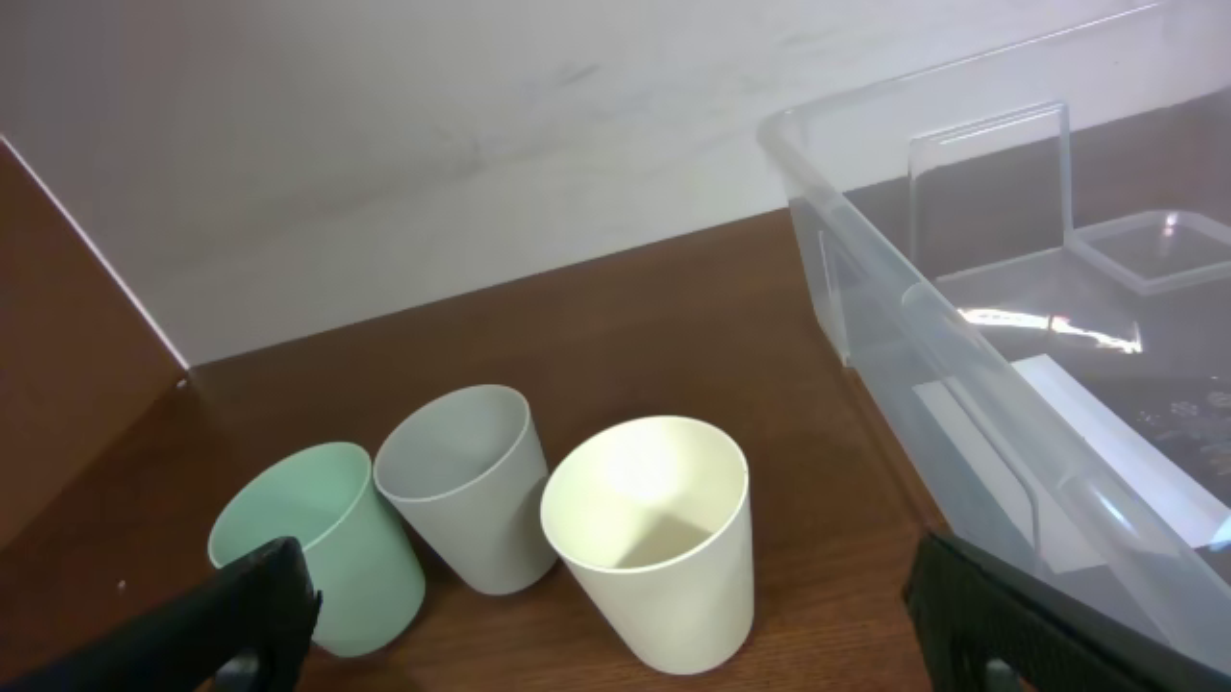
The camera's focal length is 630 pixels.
1. the white cup at (458, 458) broader than 5 cm
(A) Yes
(B) No
A
2. wondering how long the white cup at (458, 458) is
(A) 6.2 cm
(B) 10.1 cm
(C) 3.8 cm
B
3. Find the distance between the white cup at (458, 458) and the camera.
(A) 15.3 cm
(B) 3.3 cm
(C) 7.1 cm
(D) 33.2 cm
D
4. how far between the white cup at (458, 458) and the mint green cup at (310, 500)
(A) 7.9 cm
(B) 13.0 cm
A
